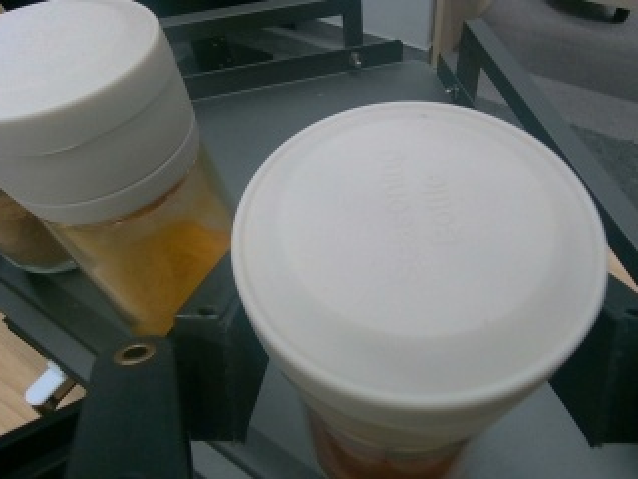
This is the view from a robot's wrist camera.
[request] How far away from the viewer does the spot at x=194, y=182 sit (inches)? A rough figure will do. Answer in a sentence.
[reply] The camera is separated from the spot at x=194, y=182 by 5 in.
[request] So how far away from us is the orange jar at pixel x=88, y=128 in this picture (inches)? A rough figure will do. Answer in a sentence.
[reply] The orange jar at pixel x=88, y=128 is at a depth of 4 in.
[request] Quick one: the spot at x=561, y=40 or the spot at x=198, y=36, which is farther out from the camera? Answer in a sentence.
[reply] From the camera's viewpoint, the farther of the spot at x=198, y=36 and the spot at x=561, y=40 is the spot at x=561, y=40.
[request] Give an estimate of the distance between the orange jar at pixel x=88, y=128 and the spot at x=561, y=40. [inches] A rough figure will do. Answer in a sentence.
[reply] The 3D distance between the orange jar at pixel x=88, y=128 and the spot at x=561, y=40 comes to 72 in.
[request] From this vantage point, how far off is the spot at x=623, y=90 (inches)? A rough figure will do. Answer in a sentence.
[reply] The distance from the camera to the spot at x=623, y=90 is 52 in.
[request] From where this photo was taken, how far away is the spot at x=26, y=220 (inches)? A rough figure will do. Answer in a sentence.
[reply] The spot at x=26, y=220 lies at roughly 8 in from the camera.
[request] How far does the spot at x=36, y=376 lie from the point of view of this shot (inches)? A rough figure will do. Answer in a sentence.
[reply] The distance from the camera to the spot at x=36, y=376 comes out to 13 in.
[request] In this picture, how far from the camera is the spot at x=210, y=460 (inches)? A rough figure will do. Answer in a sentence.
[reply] In camera coordinates, the spot at x=210, y=460 has a depth of 6 in.
